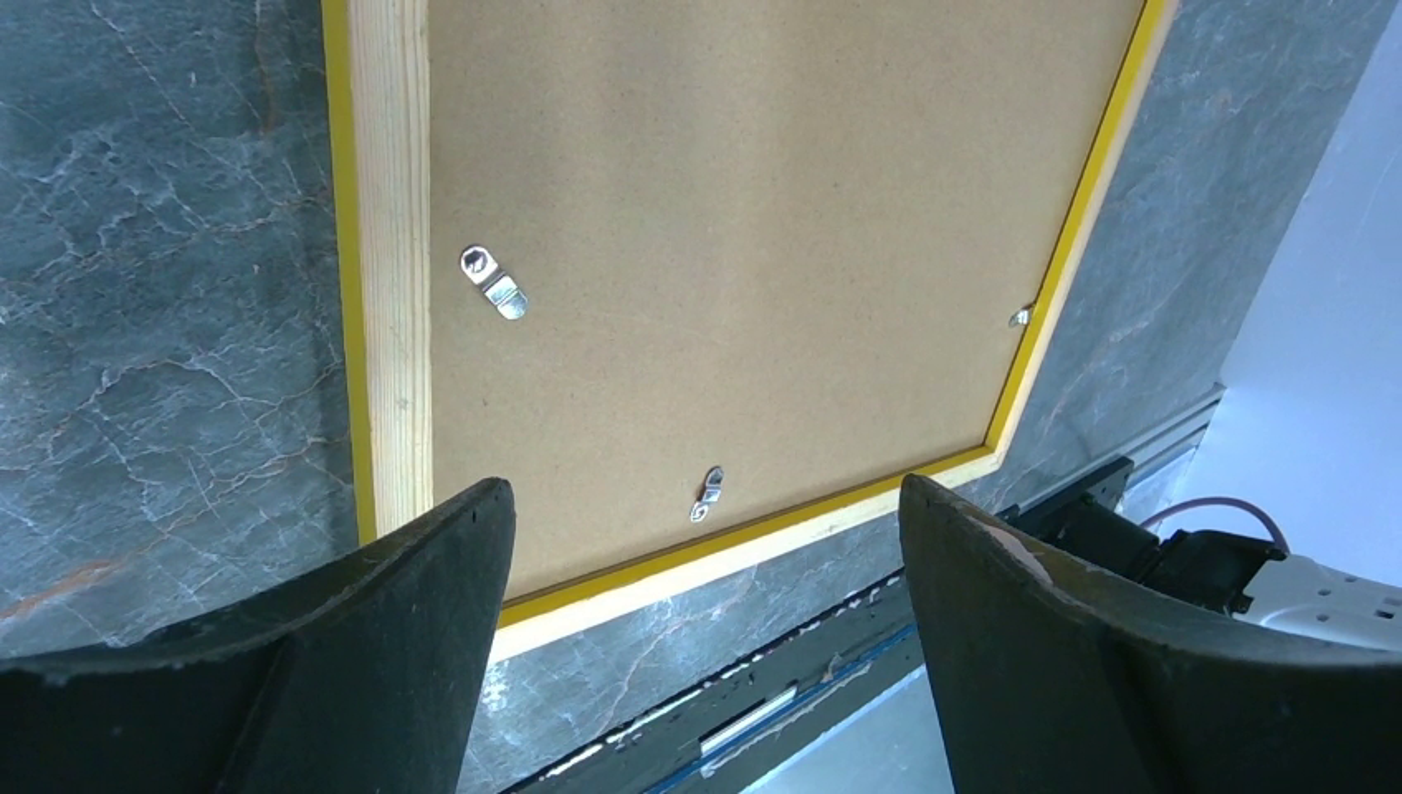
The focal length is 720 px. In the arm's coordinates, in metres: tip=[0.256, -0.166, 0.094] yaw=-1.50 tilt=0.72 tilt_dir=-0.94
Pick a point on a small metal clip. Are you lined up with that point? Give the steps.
Small metal clip: pixel (483, 272)
Where the gripper would land if lowered straight down: (538, 352)
Offset right in the image ~ -0.012 m
Offset up in the image ~ 0.027 m
Image right, in the arm's axes = (cos(yaw), sin(yaw)) = (cos(-1.50), sin(-1.50)) = (0.071, -0.997)
Image up, in the arm's axes = (-sin(yaw), cos(yaw)) = (0.997, 0.071)
Move = offset right * image right + offset up * image up = -0.012 * (0.071, -0.997) + 0.027 * (0.997, 0.071) = (0.026, 0.014) m
Target = tip + move = (0.256, -0.166) + (0.026, 0.014) = (0.282, -0.152) m
Distance to move = sqrt(0.026**2 + 0.014**2) = 0.030 m
Lined up (within 0.02 m)? 0.030 >= 0.02, so no
